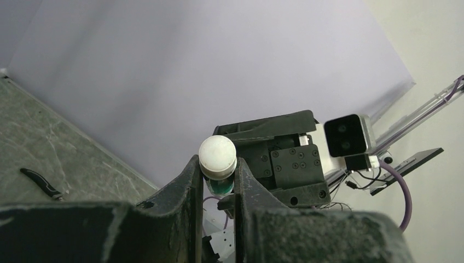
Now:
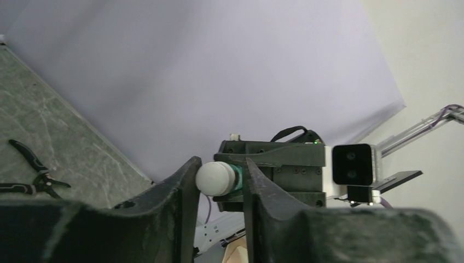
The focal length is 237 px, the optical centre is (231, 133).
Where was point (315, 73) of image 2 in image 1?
[315, 62]
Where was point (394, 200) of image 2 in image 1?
[415, 183]
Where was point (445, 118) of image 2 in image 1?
[460, 89]
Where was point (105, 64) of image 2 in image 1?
[105, 82]
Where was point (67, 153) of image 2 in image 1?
[77, 175]
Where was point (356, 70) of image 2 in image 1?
[358, 54]
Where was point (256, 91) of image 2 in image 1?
[257, 88]
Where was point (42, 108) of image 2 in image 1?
[49, 134]
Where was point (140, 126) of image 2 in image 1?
[147, 139]
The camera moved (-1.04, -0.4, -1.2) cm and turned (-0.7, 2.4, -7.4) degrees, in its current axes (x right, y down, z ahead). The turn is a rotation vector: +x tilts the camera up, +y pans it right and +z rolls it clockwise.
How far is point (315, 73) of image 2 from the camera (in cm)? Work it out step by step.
In image 1: (315, 62)
Lens distortion: small
Without the rotation = (315, 62) rotated by (0.7, -2.4, 7.4) degrees = (313, 71)
Parallax in x = 313 - 315 = -2 px, too small to triangulate
Depth ≈ 76.2 cm
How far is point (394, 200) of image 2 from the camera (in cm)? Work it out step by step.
In image 1: (415, 183)
Lens distortion: small
Without the rotation = (415, 183) rotated by (0.7, -2.4, 7.4) degrees = (392, 200)
Parallax in x = 392 - 394 = -2 px, too small to triangulate
Depth ≈ 111.2 cm
